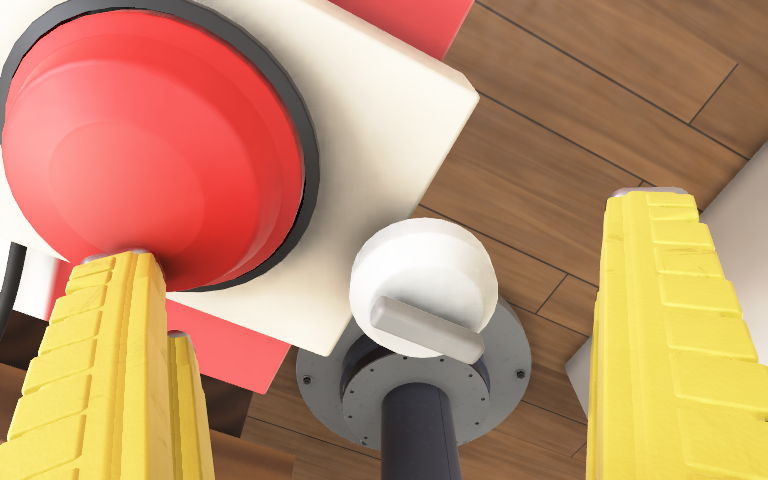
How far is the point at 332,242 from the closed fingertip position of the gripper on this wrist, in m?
0.038

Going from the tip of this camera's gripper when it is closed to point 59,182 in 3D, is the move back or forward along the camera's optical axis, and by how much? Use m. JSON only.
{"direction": "back", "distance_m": 0.018}

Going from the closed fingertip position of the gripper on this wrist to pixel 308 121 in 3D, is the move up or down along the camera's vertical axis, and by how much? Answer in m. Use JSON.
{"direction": "up", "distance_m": 0.047}

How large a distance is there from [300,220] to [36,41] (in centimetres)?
8.6

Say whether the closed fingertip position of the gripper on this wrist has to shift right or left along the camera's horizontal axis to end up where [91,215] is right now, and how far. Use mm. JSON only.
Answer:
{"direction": "left", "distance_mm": 78}

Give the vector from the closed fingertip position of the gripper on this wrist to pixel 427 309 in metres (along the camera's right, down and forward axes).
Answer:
(0.013, 0.009, 0.003)

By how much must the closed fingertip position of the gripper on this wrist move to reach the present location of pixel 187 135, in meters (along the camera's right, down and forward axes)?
(-0.049, -0.038, -0.022)

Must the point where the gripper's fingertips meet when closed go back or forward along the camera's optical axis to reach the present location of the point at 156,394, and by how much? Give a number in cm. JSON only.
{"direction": "back", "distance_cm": 5.3}

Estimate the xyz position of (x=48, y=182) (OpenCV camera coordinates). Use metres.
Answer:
(-0.087, -0.015, 0.129)

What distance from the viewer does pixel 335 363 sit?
3.675ft

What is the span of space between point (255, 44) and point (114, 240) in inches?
2.61

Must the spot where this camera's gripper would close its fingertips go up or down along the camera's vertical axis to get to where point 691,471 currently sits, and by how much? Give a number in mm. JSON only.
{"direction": "down", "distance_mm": 17}

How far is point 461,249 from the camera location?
148 mm

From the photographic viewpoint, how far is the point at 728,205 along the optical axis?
93.7 cm

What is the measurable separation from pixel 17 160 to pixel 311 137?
0.077 m

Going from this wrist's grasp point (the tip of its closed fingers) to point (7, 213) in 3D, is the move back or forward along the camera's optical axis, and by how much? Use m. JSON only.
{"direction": "forward", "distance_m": 0.025}

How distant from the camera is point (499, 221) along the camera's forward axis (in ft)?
3.274

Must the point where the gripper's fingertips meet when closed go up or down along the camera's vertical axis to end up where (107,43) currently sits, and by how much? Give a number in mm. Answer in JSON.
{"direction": "up", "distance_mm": 61}

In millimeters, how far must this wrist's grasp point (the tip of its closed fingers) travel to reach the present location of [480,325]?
35

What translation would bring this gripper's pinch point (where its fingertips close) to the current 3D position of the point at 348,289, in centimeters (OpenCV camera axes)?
(-1.3, 0.7, 4.1)
